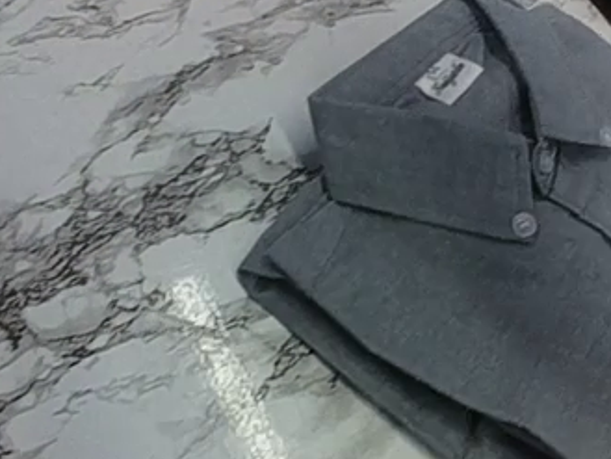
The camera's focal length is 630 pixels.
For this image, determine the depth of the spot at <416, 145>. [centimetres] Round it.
Around 28 centimetres.
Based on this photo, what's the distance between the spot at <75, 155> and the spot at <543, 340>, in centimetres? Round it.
Around 24 centimetres.
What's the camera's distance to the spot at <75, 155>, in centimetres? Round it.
Around 30 centimetres.
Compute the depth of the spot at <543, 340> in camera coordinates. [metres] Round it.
Around 0.26 metres.
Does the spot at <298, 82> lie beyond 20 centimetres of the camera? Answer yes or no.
Yes.
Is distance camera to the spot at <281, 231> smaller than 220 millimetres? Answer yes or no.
No.
